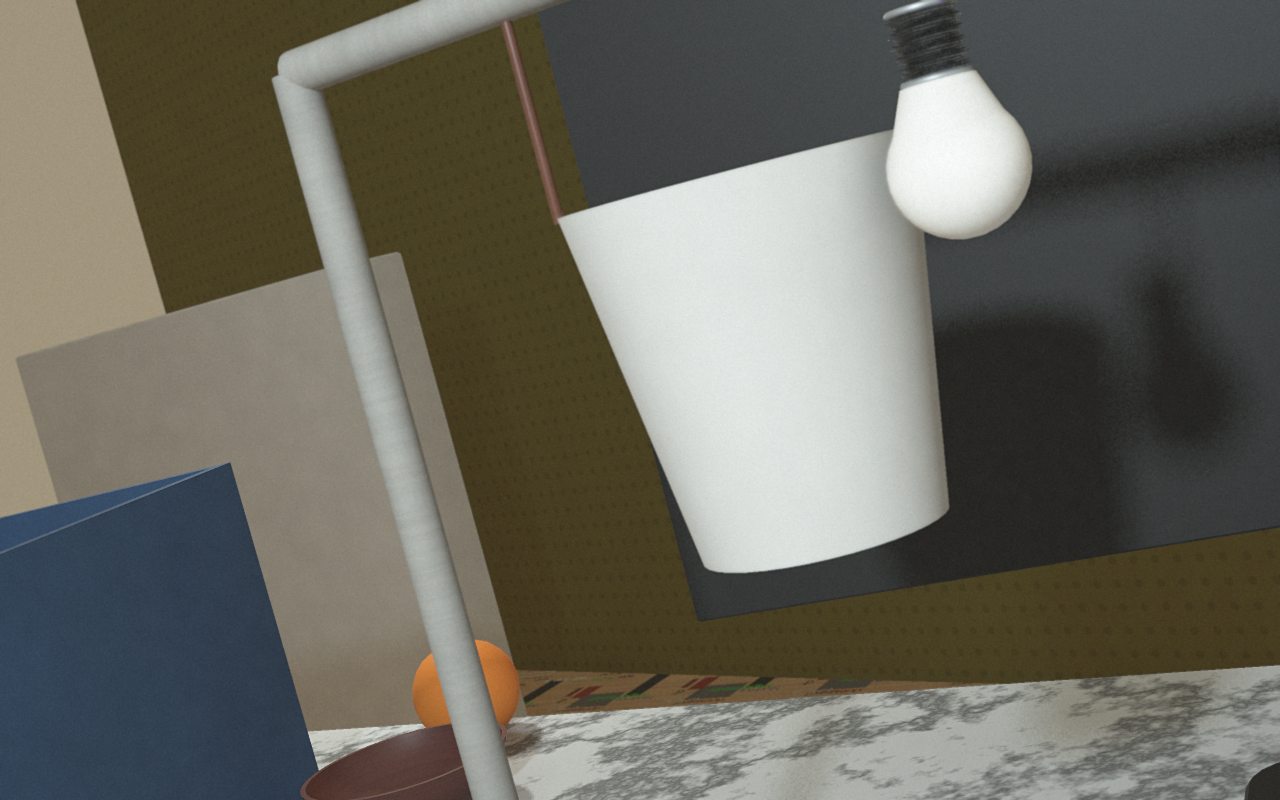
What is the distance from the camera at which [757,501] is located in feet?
1.34

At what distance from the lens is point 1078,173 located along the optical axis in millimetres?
639

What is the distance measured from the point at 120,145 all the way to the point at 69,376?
2700 mm

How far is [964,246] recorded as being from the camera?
25.95 inches

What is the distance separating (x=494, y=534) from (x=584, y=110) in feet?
13.35

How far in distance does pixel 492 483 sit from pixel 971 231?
4326 mm

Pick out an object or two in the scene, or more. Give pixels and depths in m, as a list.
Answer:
- bulb (950, 132): 0.373 m

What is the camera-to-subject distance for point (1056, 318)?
0.65 metres

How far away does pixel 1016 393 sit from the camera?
66.2cm

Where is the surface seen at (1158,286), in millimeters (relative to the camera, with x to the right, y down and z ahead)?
(188, -41, 636)

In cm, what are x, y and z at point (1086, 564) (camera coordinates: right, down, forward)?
(85.2, 31.4, 333.8)

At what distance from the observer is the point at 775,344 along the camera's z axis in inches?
15.66

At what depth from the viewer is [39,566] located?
34.78 inches

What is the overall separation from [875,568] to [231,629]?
0.48m

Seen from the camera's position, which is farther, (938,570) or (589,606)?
(589,606)

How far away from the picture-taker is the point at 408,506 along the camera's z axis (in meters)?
0.47

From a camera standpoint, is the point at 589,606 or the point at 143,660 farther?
the point at 589,606
